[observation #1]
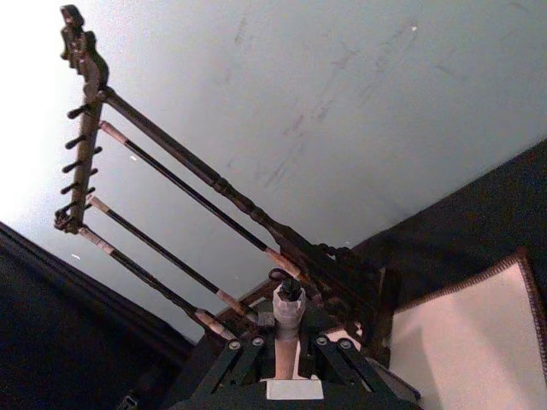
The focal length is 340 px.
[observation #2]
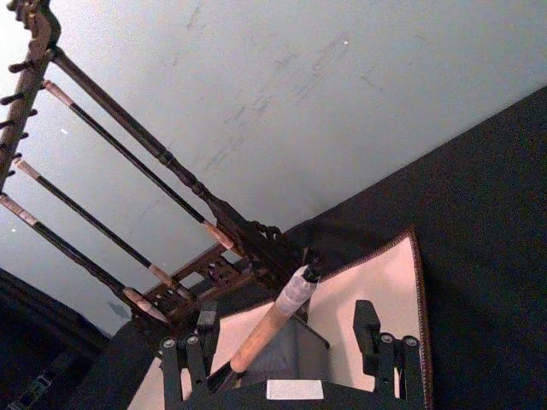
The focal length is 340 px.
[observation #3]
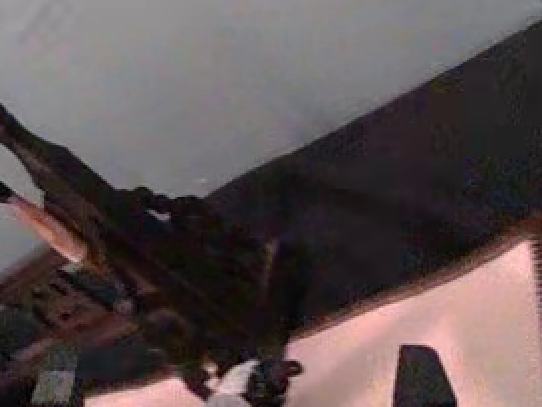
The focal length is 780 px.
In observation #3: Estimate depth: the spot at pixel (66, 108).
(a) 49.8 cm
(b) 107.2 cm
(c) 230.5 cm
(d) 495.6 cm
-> (a) 49.8 cm
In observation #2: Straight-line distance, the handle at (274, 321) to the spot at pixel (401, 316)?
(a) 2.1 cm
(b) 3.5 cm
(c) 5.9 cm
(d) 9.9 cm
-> (d) 9.9 cm
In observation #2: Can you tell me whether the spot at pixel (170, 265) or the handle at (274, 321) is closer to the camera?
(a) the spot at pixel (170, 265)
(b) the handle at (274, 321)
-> (b) the handle at (274, 321)
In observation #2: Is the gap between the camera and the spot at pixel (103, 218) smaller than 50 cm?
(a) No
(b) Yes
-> (a) No
